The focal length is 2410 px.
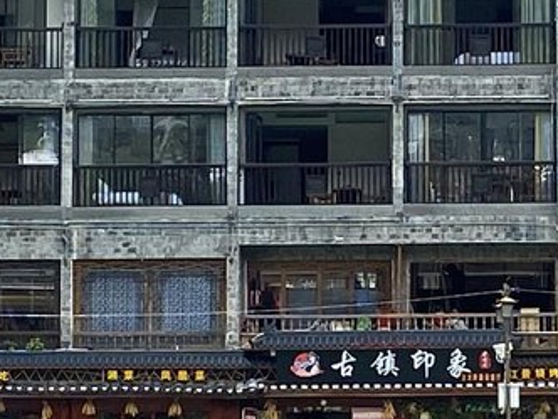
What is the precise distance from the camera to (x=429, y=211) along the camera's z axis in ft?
178

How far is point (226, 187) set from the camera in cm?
5488

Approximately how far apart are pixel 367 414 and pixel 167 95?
8.88m

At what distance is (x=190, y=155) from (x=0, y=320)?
5697 millimetres

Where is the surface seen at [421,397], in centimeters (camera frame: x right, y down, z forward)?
(304, 404, 5160)

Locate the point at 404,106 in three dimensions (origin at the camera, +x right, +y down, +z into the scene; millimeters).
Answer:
(2845, -2332, 54759)

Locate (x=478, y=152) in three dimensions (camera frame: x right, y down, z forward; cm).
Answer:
(457, -131, 5519)

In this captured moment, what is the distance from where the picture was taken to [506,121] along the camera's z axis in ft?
181

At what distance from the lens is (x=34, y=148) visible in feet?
183

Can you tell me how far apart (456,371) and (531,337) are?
93.0 inches

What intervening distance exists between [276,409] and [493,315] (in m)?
5.25

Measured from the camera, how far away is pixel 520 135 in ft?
181

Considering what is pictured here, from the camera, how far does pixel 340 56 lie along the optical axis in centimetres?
5563

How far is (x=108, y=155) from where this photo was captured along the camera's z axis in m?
55.5

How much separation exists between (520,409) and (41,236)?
37.9 feet

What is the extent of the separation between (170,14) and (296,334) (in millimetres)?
8918

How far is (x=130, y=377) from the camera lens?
2027 inches

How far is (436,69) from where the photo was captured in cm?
5473
